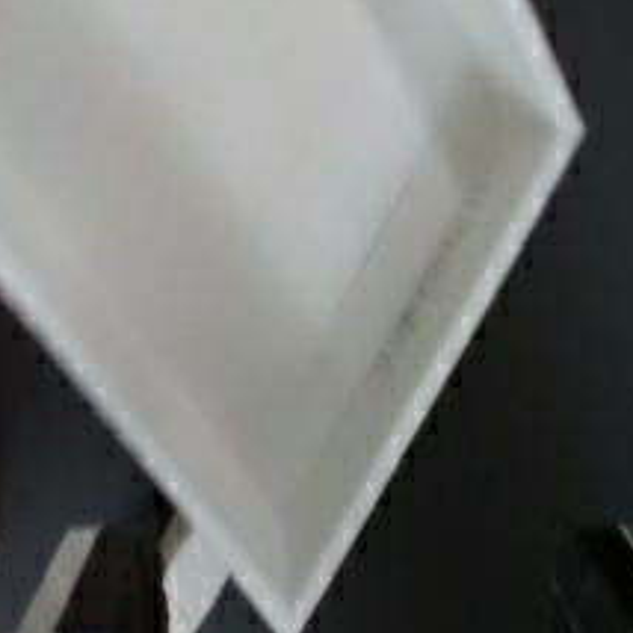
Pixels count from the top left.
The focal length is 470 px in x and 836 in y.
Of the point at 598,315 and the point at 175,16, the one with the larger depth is the point at 598,315.
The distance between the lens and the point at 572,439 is 26.1 cm.
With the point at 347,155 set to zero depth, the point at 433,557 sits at 6.9 cm.
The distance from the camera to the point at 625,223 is 24.7 cm.
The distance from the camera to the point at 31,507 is 21.7 cm.
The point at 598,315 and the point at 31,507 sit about 29.0 cm from each other.
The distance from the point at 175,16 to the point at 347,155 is 7.0 cm.
